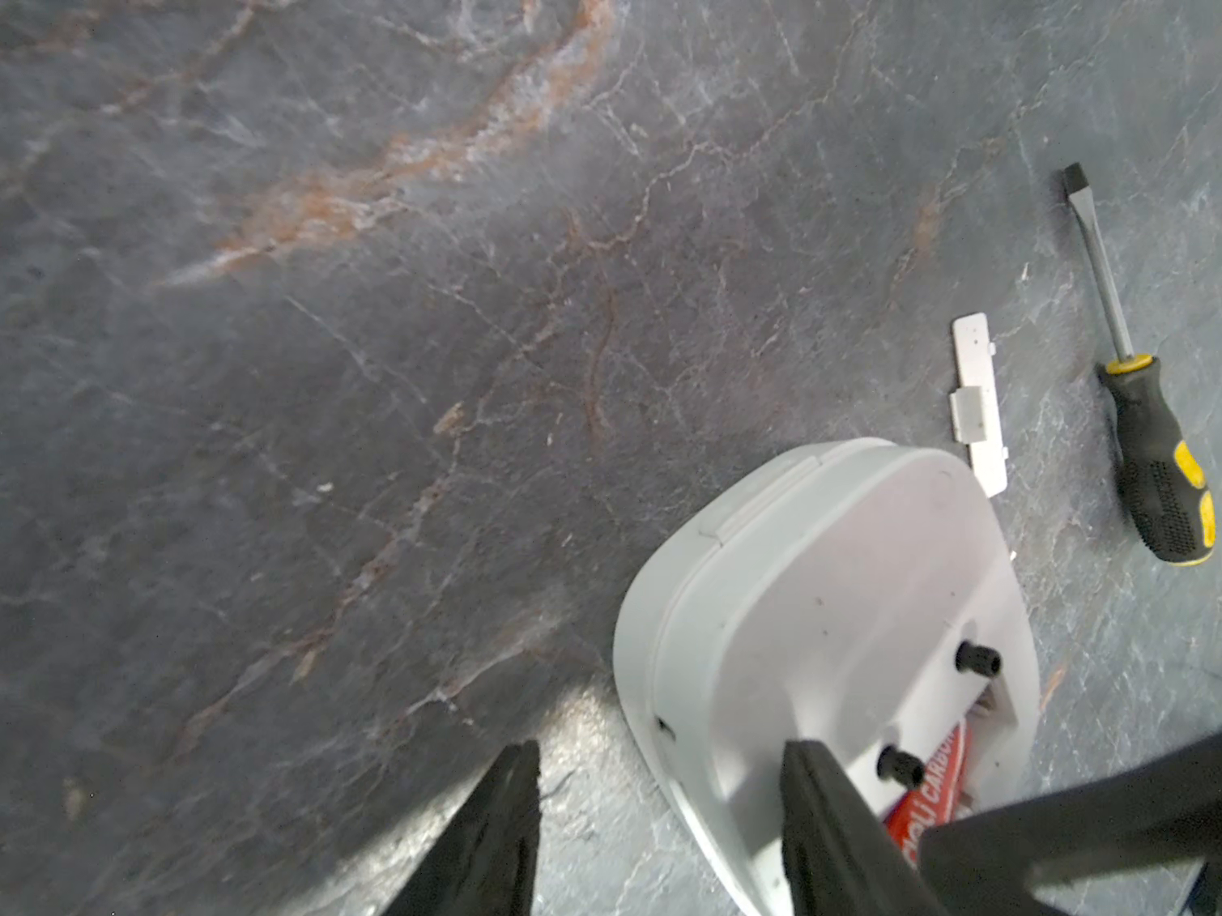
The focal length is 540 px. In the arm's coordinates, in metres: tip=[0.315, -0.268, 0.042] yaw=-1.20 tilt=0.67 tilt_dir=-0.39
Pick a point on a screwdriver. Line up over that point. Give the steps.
Screwdriver: at (1165, 494)
Spot straight below the gripper: (590, 716)
Offset right in the image ≈ 0.233 m
Offset up in the image ≈ 0.040 m
Image right, in the arm's axes = (cos(yaw), sin(yaw)) = (cos(-1.20), sin(-1.20)) = (0.362, -0.932)
Image up, in the arm's axes = (-sin(yaw), cos(yaw)) = (0.932, 0.362)
Move = offset right · image right + offset up · image up = 0.233 · (0.362, -0.932) + 0.040 · (0.932, 0.362) = (0.122, -0.203) m
Target = tip + move = (0.315, -0.268) + (0.122, -0.203) = (0.437, -0.471) m
Length of the move = √(0.122² + (-0.203)²) = 0.237 m
Lined up to begin with (within 0.02 m)? 0.237 ≥ 0.02, so no
